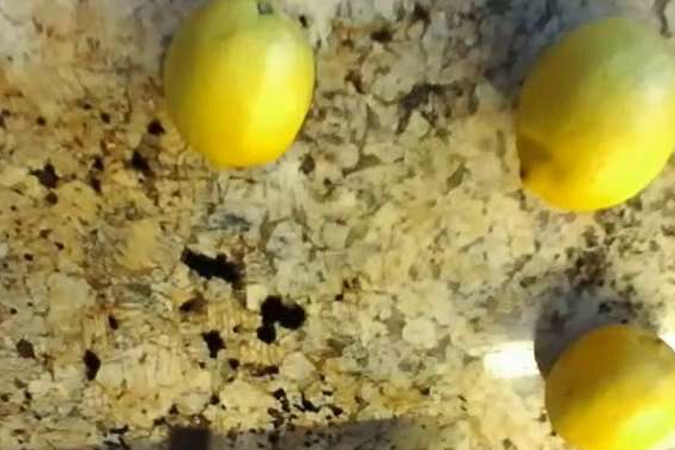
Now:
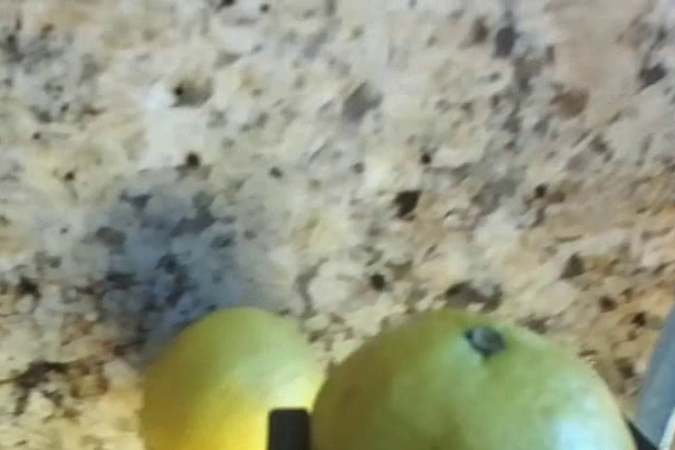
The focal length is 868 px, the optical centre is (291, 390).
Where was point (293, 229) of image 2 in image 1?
out of view
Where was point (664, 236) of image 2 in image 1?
out of view
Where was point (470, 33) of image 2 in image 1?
out of view
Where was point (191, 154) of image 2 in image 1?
out of view
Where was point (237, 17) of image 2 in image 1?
out of view
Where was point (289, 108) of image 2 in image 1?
out of view
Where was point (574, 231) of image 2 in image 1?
out of view
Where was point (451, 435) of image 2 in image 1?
out of view
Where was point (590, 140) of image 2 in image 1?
out of view
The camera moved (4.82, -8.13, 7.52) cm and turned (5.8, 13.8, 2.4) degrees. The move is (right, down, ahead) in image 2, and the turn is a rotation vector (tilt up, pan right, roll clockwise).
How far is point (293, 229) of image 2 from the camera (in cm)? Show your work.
Match in image 1: out of view, so can't triangulate
Depth ~ 29.2 cm
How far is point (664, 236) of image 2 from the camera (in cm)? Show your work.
Match in image 1: out of view, so can't triangulate
Depth ~ 30.8 cm
